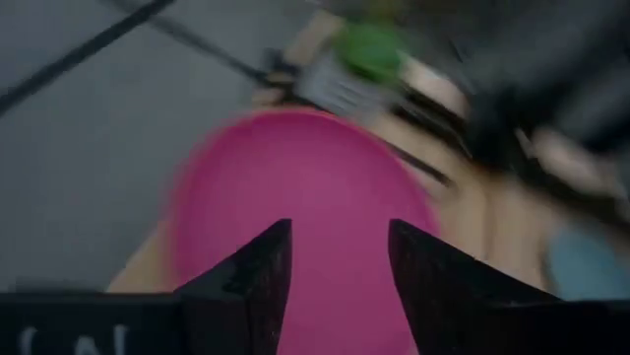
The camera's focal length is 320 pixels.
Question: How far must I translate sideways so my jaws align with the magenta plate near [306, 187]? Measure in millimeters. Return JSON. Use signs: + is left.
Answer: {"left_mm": 20}

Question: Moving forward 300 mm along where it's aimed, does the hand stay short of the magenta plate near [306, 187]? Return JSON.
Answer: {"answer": false}

